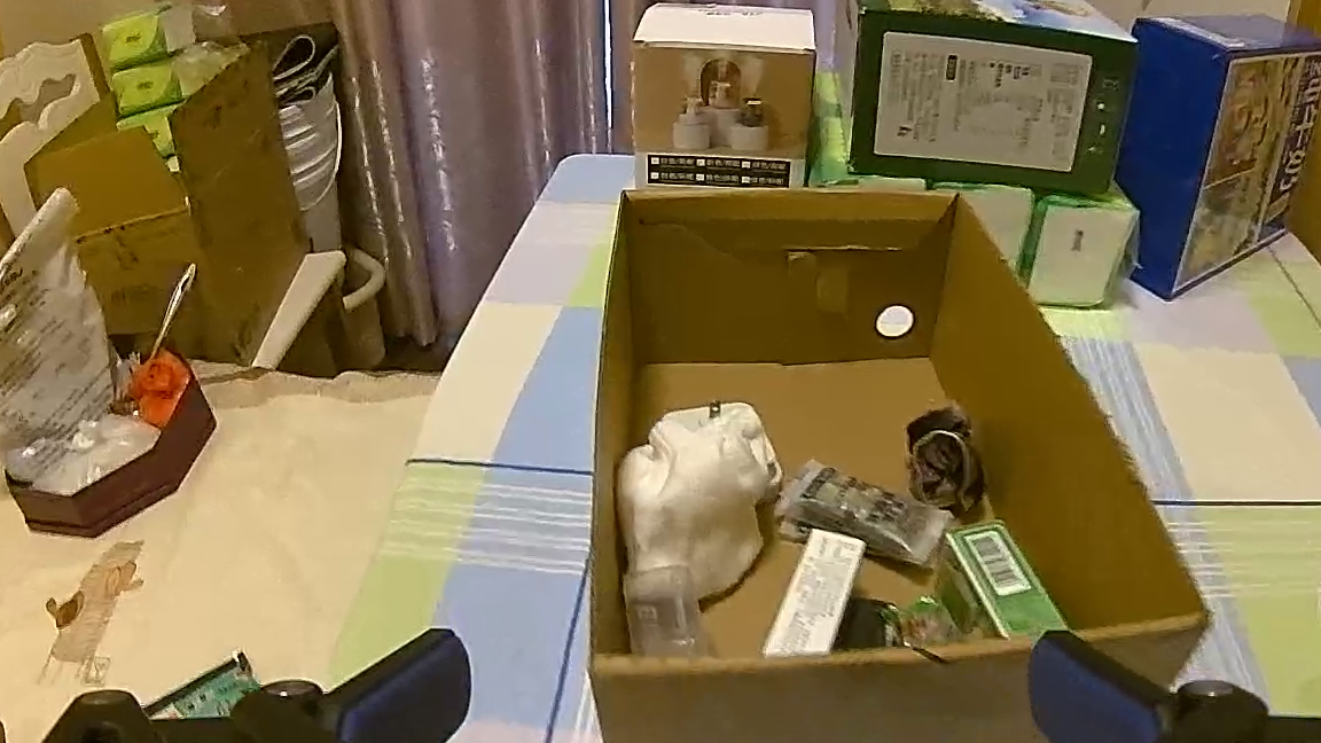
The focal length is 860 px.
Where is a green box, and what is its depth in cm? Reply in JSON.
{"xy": [993, 594], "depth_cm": 36.2}
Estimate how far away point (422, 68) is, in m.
1.486
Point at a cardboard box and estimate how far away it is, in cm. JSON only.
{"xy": [719, 77], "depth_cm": 58.4}
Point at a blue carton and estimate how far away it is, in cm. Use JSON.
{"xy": [1222, 92], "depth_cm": 54.7}
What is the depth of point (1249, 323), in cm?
65.1
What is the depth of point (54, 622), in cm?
67.6
